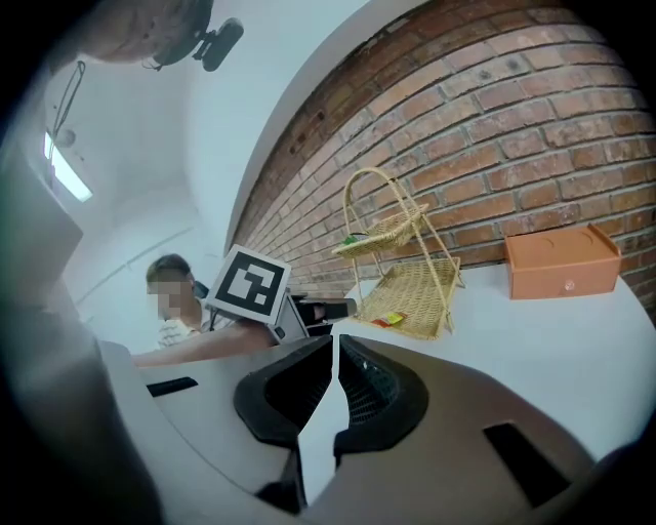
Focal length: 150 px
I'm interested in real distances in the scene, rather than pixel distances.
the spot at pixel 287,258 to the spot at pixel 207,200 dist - 1.258 m
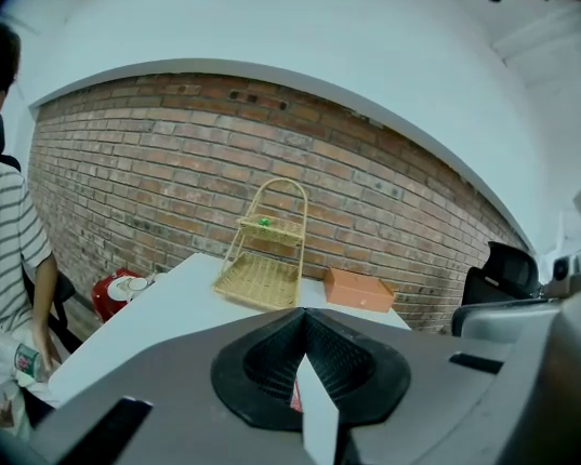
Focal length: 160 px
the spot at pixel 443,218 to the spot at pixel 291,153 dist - 0.810 m
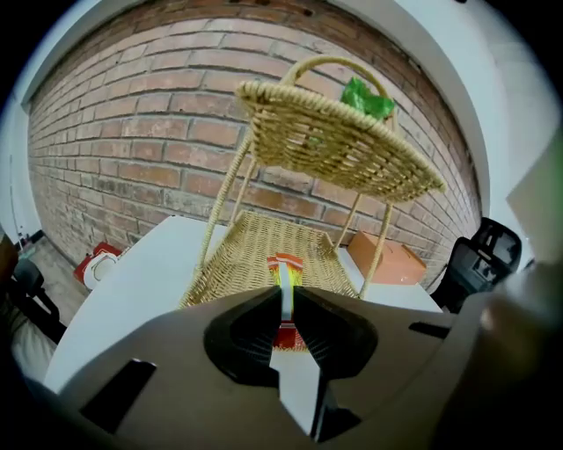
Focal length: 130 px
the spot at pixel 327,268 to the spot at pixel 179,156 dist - 0.411 m
